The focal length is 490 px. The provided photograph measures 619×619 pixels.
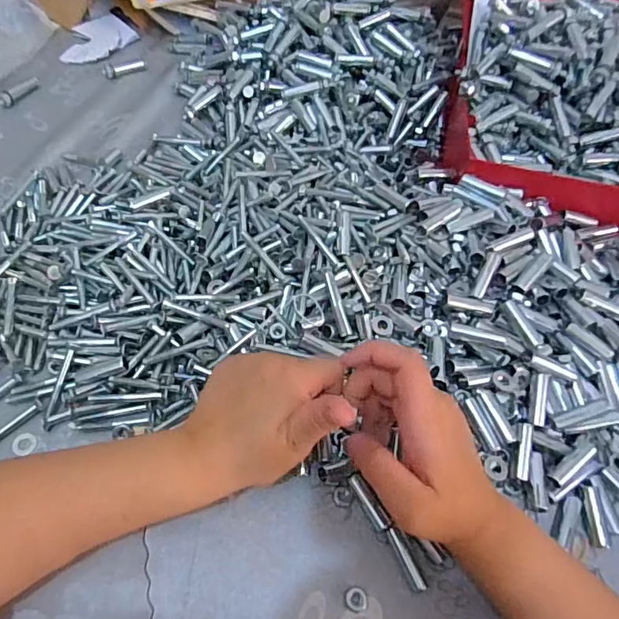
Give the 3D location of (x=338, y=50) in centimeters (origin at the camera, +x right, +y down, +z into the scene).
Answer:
(3.0, -28.2, 54.8)

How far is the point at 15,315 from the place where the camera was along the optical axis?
0.371m

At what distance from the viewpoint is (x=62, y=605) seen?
0.280 metres

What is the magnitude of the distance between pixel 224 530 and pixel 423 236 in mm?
270

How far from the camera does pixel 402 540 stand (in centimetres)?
32.9

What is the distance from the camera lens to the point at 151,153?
1.638 feet

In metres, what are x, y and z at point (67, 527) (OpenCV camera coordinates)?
(-0.133, 0.120, 0.255)

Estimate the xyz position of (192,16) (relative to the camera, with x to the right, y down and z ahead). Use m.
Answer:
(-0.152, -0.375, 0.625)

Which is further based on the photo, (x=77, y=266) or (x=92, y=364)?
(x=77, y=266)

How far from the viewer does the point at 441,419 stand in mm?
271

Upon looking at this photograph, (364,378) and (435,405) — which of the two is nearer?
(435,405)

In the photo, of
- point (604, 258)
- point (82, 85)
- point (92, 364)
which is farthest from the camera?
point (82, 85)

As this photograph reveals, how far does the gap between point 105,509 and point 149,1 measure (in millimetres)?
587

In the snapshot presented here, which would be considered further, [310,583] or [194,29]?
[194,29]

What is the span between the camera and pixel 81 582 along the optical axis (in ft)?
0.950

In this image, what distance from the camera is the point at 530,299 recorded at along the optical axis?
403 mm

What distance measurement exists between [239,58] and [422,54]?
205 mm

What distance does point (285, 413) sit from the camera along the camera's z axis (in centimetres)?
27.5

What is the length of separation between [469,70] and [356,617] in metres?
0.487

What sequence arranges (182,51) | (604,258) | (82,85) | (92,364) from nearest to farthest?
(92,364)
(604,258)
(82,85)
(182,51)

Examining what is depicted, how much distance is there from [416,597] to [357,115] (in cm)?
45.3

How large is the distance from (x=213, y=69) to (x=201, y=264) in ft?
1.027

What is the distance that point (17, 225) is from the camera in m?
0.422
